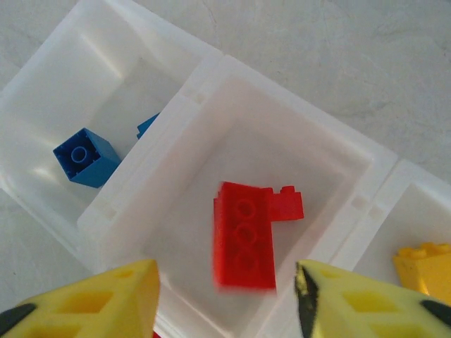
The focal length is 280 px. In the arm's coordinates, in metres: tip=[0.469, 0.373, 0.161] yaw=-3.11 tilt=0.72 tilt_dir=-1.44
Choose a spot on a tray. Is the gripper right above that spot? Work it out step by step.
Tray: at (212, 63)
Spot straight below the gripper: (240, 255)
Gap right in the image ≈ -0.012 m
Gap up in the image ≈ 0.123 m
Image right, in the arm's axes = (cos(yaw), sin(yaw)) = (cos(-3.11), sin(-3.11)) = (-1.000, -0.032)
Image up, in the arm's axes = (-sin(yaw), cos(yaw)) = (0.032, -1.000)
Move = gap right × image right + gap up × image up = -0.012 × (-1.000, -0.032) + 0.123 × (0.032, -1.000) = (0.016, -0.123) m
New position = tip + move = (0.469, 0.373) + (0.016, -0.123) = (0.485, 0.250) m
Distance to move = √(0.016² + (-0.123)²) = 0.124 m
Lined up (within 0.02 m)? 0.124 ≥ 0.02, so no
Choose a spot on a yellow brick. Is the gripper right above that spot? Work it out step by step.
Yellow brick: at (421, 267)
Spot straight below the gripper: (240, 255)
Gap right in the image ≈ 0.119 m
Gap up in the image ≈ -0.007 m
Image right, in the arm's axes = (cos(yaw), sin(yaw)) = (cos(-3.11), sin(-3.11)) = (-1.000, -0.032)
Image up, in the arm's axes = (-sin(yaw), cos(yaw)) = (0.032, -1.000)
Move = gap right × image right + gap up × image up = 0.119 × (-1.000, -0.032) + (-0.007) × (0.032, -1.000) = (-0.119, 0.003) m
New position = tip + move = (0.469, 0.373) + (-0.119, 0.003) = (0.350, 0.376) m
Distance to move = √((-0.119)² + 0.003²) = 0.119 m
Lined up (within 0.02 m)? 0.119 ≥ 0.02, so no
